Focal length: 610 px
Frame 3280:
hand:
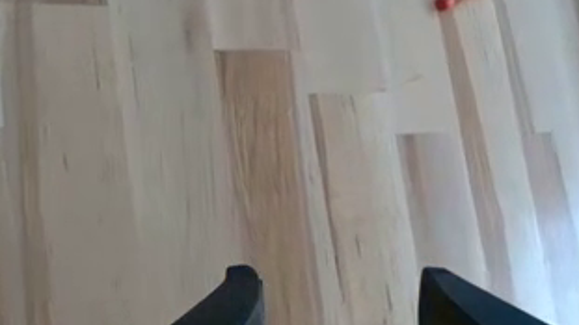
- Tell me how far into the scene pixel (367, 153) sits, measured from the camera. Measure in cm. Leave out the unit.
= 29.7
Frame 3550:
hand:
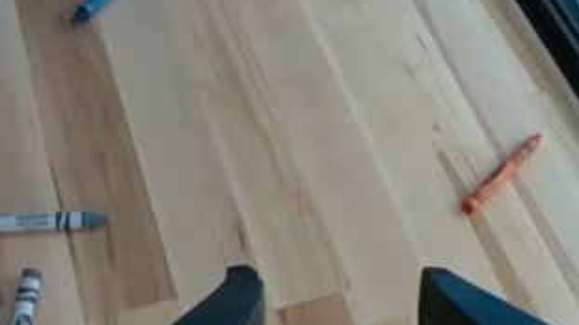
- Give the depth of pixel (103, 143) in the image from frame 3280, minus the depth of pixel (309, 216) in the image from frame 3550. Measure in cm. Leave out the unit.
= -9.0
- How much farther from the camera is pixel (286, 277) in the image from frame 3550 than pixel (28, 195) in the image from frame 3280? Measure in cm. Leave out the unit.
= 8.4
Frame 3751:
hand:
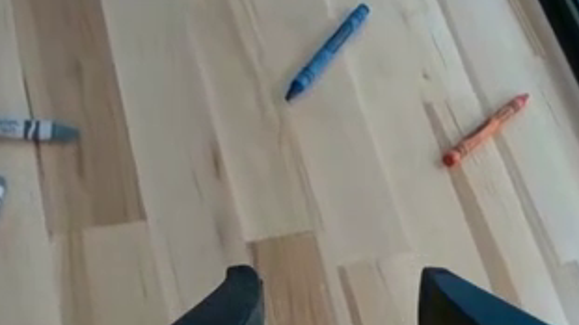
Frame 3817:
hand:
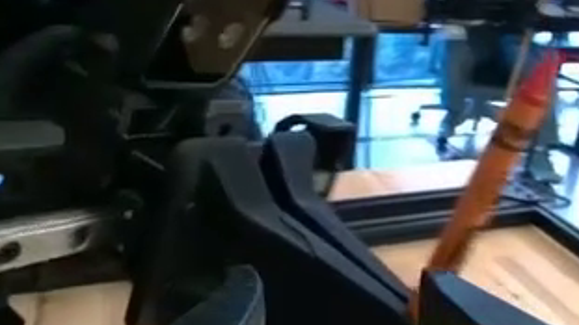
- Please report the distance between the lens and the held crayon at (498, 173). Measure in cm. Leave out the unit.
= 14.7
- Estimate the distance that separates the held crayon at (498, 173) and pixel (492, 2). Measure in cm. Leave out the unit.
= 236.7
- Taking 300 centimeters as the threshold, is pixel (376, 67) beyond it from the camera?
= Yes.
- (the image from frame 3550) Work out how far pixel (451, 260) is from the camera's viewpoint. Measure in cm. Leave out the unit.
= 34.1
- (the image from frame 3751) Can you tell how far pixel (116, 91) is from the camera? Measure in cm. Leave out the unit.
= 30.5
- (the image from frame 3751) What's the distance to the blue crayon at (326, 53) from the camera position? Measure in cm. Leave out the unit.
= 35.7
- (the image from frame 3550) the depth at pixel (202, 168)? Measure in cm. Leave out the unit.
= 33.0
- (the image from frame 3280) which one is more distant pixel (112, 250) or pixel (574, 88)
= pixel (574, 88)
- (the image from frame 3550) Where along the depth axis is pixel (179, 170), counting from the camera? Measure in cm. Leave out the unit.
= 32.6
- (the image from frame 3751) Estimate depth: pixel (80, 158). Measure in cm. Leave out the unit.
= 28.4
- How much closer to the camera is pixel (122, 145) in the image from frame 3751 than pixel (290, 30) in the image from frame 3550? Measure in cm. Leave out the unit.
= 10.7
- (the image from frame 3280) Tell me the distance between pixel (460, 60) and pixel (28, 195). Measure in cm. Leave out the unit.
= 23.3
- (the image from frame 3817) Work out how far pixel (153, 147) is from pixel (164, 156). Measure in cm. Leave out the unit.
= 0.5
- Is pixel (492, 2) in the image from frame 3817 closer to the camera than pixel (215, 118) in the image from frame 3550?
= No.
